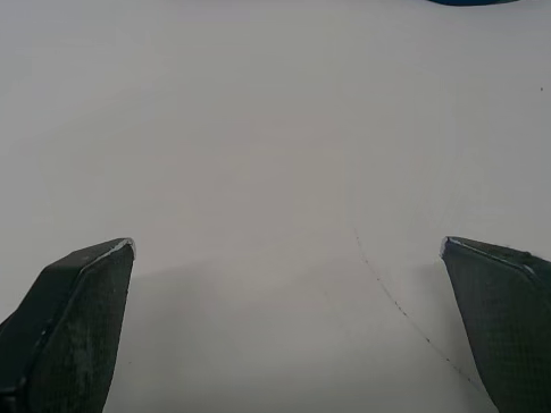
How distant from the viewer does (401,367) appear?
9.7 cm

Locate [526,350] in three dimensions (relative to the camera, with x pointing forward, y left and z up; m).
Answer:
(0.073, -0.040, -0.023)

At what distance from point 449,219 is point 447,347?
0.04 metres

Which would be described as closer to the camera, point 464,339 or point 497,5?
point 464,339

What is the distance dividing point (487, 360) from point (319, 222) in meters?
0.05

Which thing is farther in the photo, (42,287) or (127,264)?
(127,264)

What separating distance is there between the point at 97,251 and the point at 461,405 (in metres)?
0.08

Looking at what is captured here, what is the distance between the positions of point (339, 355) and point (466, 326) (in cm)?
2.7

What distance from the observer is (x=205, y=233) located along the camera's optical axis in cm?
12.2

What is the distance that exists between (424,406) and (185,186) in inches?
3.32

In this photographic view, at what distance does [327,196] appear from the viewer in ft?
0.42

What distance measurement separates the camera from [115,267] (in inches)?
3.48

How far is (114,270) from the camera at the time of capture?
0.287 feet

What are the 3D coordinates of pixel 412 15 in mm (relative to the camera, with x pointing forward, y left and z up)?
(194, -58, 81)

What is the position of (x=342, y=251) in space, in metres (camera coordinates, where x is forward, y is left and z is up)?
(0.117, -0.017, -0.012)

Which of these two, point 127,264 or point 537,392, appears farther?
point 127,264

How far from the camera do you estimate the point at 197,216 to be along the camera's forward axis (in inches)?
4.96

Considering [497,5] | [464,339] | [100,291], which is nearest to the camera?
[100,291]

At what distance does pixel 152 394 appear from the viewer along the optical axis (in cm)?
9.2

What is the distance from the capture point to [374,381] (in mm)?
96

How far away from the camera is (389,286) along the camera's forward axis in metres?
0.11

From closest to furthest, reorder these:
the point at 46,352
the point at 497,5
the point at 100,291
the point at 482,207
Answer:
the point at 46,352
the point at 100,291
the point at 482,207
the point at 497,5

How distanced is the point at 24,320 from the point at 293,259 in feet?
0.22
